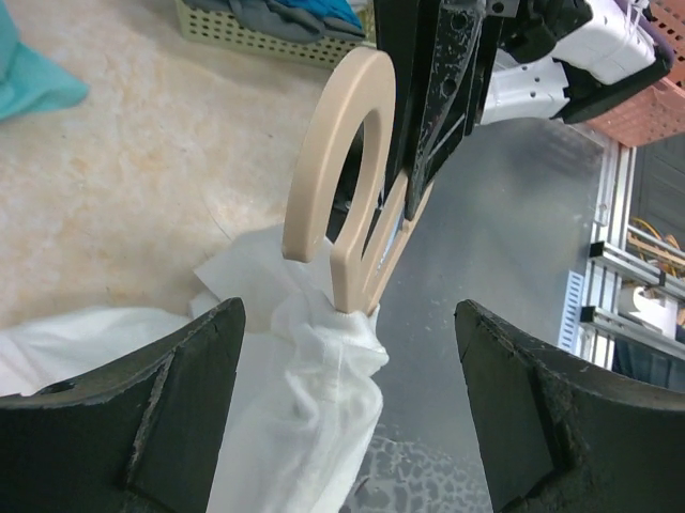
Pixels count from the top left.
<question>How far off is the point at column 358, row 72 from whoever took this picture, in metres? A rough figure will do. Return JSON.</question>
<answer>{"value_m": 0.11}</answer>
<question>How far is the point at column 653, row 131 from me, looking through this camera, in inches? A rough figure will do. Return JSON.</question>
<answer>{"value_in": 31}</answer>
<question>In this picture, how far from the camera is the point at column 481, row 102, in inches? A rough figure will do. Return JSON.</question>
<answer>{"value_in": 11}</answer>
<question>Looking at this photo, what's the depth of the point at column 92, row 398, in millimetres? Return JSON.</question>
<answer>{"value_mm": 66}</answer>
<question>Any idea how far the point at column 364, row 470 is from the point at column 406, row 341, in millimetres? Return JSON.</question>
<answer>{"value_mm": 182}</answer>
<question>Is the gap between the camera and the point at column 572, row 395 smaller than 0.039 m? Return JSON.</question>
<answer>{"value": false}</answer>
